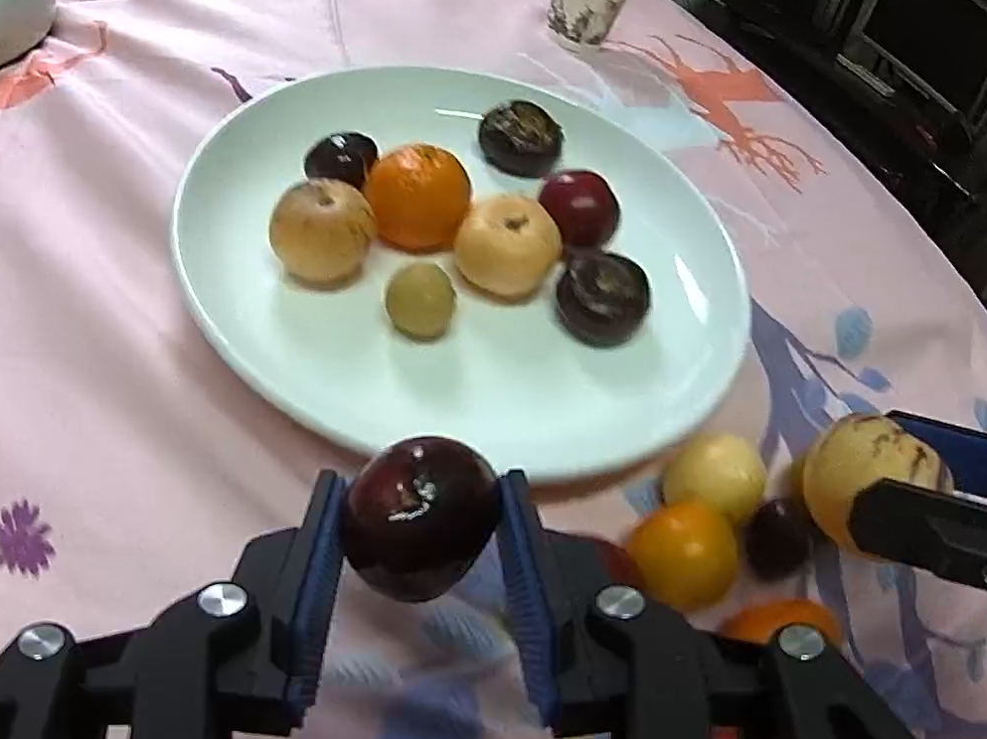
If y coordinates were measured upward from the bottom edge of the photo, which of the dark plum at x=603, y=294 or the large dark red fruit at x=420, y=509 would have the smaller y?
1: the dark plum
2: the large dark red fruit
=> 2: the large dark red fruit
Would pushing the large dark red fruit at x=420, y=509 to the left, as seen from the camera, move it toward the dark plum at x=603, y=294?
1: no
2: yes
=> 1: no
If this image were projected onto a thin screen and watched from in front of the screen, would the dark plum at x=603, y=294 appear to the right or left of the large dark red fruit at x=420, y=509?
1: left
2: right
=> 2: right
